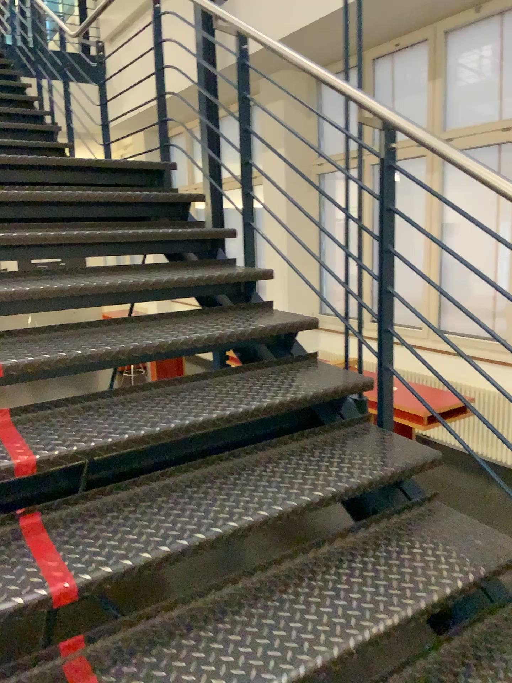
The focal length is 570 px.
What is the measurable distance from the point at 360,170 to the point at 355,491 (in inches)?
43.3

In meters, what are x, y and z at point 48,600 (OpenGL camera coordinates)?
(-0.41, -0.53, -1.13)

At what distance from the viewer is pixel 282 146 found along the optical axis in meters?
2.31

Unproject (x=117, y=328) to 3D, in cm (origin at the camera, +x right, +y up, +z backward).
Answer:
(-46, 2, -188)

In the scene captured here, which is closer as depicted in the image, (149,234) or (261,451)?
(261,451)

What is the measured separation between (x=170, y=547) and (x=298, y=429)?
2.63 feet

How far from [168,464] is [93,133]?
3.08m

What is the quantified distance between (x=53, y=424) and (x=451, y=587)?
1.10 metres

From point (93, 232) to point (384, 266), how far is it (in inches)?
45.4

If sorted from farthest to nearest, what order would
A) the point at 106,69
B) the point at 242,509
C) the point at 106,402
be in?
1. the point at 106,69
2. the point at 106,402
3. the point at 242,509

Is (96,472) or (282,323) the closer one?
(96,472)

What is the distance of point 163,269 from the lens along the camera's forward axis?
219 cm

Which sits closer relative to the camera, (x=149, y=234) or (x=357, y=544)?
(x=357, y=544)

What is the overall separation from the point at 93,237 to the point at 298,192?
2.73 feet

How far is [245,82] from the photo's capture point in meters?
2.48

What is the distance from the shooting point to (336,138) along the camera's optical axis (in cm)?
207

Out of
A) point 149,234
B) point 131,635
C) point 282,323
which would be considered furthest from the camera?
point 149,234

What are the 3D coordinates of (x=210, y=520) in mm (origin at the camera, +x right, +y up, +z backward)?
(-105, -444, -1352)

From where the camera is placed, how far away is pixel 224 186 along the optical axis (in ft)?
8.61

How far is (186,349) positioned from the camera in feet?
6.32

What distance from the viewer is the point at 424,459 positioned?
1.75 m

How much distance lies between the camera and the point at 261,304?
239cm

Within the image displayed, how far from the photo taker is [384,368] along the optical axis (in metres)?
1.90
